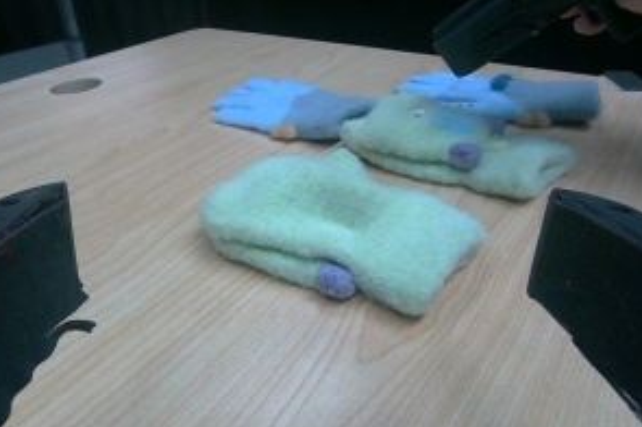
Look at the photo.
How long do you think the green mitten @ (338, 232) is? Roughly is fine. Write numbers in words.
Answer:
Ten centimetres
What's the depth to the green mitten @ (338, 232)? Roughly is fine. Write numbers in words.
Answer:
Nineteen centimetres
How far does the blue glove @ (536, 105) lie from the point of view of this shot? Roughly is fine. Write numbers in words.
Answer:
Thirty-two centimetres
